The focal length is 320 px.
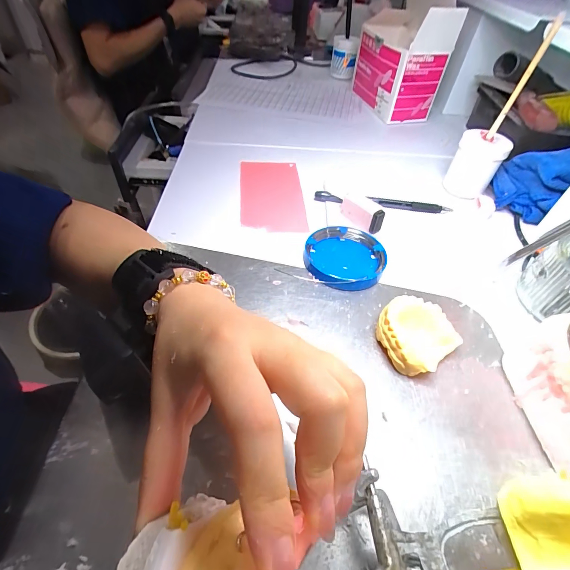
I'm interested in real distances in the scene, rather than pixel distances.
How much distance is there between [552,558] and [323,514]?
0.108 m

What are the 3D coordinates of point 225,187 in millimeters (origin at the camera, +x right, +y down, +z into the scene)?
(-81, -134, 447)

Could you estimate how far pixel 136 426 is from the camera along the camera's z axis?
0.215m

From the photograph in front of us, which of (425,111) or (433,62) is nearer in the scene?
(433,62)

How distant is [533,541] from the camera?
0.139 m

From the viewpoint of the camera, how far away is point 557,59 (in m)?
0.488

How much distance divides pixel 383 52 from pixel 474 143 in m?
0.276

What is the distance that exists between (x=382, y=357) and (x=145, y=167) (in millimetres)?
664

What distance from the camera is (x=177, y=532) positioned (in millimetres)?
112

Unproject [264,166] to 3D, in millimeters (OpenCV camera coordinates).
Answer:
(-28, -161, 442)

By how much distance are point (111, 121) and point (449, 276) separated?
1.151 m

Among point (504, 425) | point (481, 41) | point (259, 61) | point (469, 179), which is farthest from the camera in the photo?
point (259, 61)

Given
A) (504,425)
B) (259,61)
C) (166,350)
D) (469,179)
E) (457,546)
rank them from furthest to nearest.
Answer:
(259,61), (469,179), (504,425), (457,546), (166,350)

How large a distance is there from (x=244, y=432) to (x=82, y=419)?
0.555 feet

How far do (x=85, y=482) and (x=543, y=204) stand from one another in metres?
0.501

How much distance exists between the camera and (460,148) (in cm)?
41.0

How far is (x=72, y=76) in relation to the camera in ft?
3.144

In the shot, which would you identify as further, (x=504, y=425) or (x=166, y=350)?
(x=504, y=425)

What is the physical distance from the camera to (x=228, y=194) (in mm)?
447

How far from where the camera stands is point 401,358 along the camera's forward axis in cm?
23.7

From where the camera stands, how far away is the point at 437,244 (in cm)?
41.9

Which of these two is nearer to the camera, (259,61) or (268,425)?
(268,425)

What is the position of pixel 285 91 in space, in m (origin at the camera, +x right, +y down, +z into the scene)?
(0.001, -0.397, 0.666)
